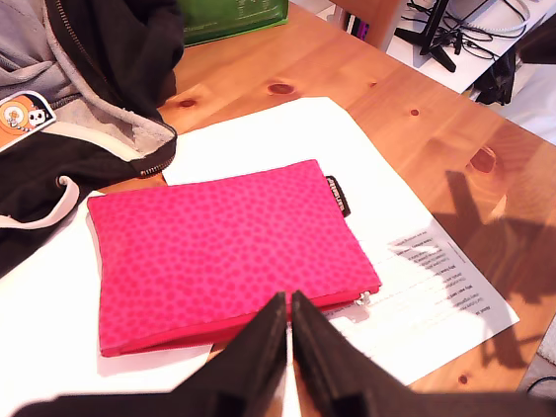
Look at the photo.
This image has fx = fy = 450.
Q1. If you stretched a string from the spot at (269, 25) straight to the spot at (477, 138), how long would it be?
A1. approximately 0.295 m

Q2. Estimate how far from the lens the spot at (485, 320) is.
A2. approximately 0.360 m

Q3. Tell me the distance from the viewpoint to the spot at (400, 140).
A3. approximately 0.480 m

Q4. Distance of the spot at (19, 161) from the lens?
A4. approximately 0.397 m

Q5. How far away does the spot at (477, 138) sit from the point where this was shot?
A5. approximately 0.494 m

